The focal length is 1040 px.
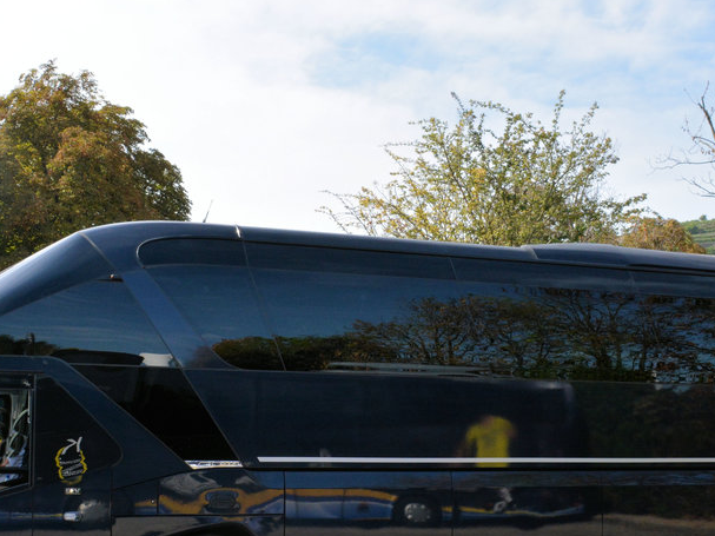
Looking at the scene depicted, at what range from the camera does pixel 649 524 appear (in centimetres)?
1024

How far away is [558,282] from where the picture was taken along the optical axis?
1047cm

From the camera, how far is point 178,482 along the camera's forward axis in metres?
8.76

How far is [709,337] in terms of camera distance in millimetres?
10862

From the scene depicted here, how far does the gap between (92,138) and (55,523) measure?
987 inches

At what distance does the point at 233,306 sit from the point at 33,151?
2702cm

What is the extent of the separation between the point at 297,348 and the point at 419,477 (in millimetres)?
1625

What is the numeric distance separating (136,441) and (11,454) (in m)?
1.01

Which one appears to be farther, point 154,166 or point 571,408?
point 154,166

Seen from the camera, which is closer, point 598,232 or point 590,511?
point 590,511

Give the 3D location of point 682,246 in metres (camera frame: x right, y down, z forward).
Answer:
(16.35, -1.05, 52.19)

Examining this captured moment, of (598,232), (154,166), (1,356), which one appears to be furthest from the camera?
(154,166)

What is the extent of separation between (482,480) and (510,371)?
3.49ft

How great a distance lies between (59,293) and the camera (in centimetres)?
877

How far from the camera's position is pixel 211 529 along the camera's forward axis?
8857mm

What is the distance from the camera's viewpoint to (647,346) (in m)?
10.5

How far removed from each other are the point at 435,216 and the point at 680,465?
16197 millimetres

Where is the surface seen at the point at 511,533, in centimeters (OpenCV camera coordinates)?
(144, 247, 960)

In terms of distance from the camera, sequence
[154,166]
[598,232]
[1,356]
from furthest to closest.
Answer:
[154,166]
[598,232]
[1,356]

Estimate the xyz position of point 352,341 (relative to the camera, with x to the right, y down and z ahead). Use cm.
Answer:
(-4, 66, 936)

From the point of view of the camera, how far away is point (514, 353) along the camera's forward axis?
390 inches

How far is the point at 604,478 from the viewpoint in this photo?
10067 mm

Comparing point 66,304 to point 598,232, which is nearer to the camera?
point 66,304
